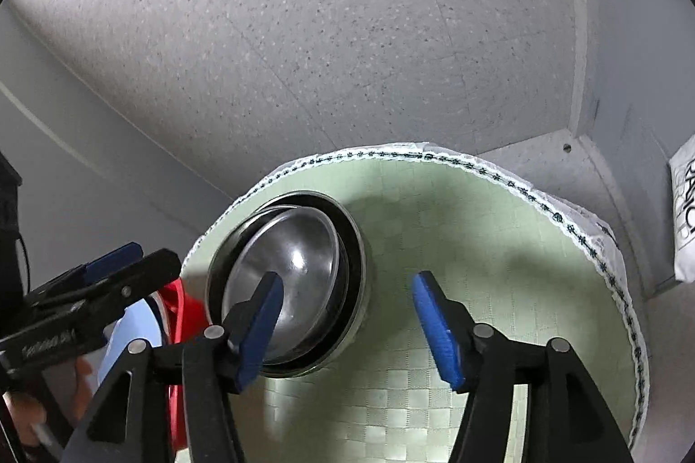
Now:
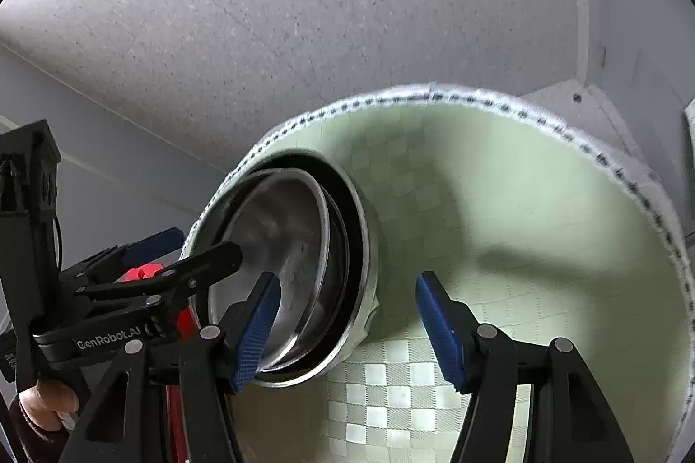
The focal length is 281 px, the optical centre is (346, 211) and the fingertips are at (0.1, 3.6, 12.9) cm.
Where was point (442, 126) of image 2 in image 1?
[430, 181]
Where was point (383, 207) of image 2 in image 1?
[375, 242]
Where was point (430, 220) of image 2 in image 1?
[411, 257]
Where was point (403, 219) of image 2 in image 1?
[388, 255]
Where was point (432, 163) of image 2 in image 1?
[419, 211]
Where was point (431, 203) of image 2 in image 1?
[413, 243]
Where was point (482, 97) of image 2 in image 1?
[465, 160]
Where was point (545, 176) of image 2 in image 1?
[509, 227]
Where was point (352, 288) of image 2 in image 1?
[350, 302]
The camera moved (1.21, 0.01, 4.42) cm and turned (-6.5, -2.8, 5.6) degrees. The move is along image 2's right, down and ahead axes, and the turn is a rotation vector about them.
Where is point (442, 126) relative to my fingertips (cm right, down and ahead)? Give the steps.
Same point in image 1: (430, 181)
Lens distortion: too large to triangulate
Estimated depth ≈ 18.4 cm
Right of the camera ≈ 6.8 cm
Down from the camera ≈ -6.0 cm
From the fingertips = (right, down, depth) - fingertips = (6.8, -6.0, 18.4) - (0.1, 3.6, 12.9) = (6.7, -9.6, 5.5) cm
Between the fingers? no
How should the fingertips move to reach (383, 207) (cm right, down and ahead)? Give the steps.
Same point in image 1: (375, 242)
Lens distortion: small
Without the rotation = (375, 242) rotated by (6.5, 2.8, -5.6) degrees = (390, 206)
Disparity in x = 390 - 383 = 7 px, too small to triangulate
Estimated depth ≈ 20.1 cm
Right of the camera = (x - centre x) · depth / focal length = (383 - 346) · 20.1 / 281 = 2.6 cm
Down from the camera = (y - centre y) · depth / focal length = (207 - 211) · 20.1 / 281 = -0.3 cm
From the fingertips = (right, down, depth) - fingertips = (2.6, -0.3, 20.1) - (0.1, 3.6, 12.9) = (2.5, -3.9, 7.2) cm
Between the fingers? no
